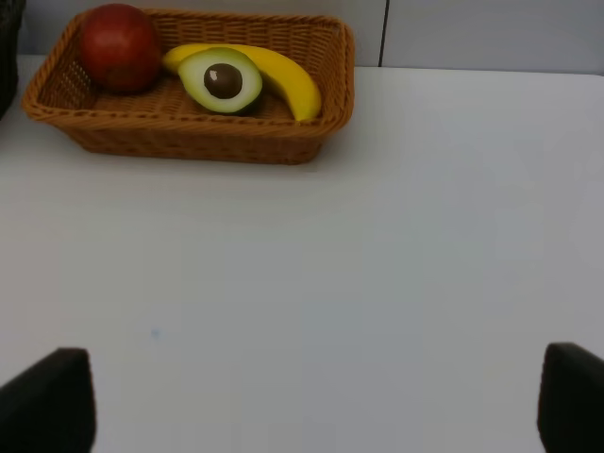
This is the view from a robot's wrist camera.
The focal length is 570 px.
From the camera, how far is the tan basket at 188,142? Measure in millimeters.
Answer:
520 millimeters.
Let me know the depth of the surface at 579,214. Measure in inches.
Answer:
20.2 inches.
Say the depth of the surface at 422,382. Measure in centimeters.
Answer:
40.1 centimeters.
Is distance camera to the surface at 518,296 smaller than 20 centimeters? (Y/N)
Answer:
N.
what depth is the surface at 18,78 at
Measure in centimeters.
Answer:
63.9 centimeters.
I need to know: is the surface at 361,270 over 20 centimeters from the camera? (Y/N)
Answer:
Y.
